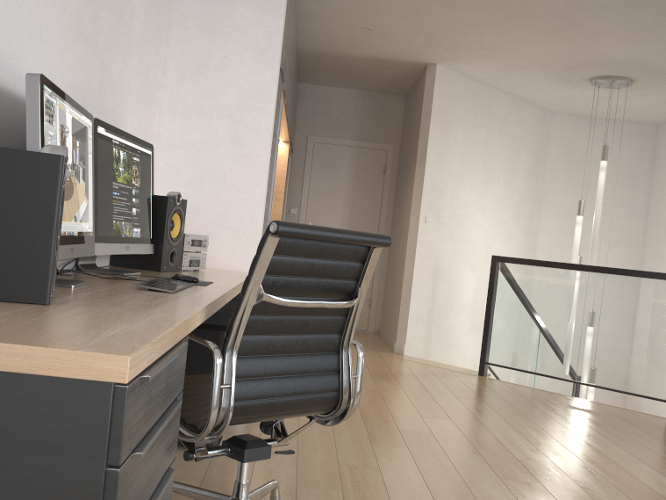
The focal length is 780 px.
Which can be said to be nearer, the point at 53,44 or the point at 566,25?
the point at 53,44

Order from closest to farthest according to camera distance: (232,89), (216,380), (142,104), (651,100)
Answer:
(216,380), (142,104), (232,89), (651,100)

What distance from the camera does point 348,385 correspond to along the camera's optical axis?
234 cm

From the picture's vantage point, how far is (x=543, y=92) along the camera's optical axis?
25.9 feet

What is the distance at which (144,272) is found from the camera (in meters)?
3.17

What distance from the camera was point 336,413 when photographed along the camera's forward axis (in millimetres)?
2350

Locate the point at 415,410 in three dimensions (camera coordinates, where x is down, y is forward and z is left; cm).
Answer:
(97, 470, -50)

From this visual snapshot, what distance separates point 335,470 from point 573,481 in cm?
110

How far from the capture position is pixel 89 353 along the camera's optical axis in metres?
1.16

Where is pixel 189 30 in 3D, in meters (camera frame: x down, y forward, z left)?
(-1.16, 4.14, 0.76)

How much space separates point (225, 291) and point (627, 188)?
7.31m

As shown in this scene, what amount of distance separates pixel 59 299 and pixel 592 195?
793 centimetres

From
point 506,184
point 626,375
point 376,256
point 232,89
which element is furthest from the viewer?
point 506,184

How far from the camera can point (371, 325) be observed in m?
8.78

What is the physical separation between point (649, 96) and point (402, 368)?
146 inches

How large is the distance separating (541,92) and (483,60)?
1.29 metres

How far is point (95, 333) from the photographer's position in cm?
135

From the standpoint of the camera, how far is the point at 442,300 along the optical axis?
24.9ft

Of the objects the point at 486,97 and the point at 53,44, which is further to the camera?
the point at 486,97

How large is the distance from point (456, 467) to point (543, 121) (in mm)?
5992

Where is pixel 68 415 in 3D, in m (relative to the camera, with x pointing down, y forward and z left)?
(0.25, 1.16, 0.39)

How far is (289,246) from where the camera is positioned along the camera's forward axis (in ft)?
6.68

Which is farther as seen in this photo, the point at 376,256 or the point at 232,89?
the point at 232,89
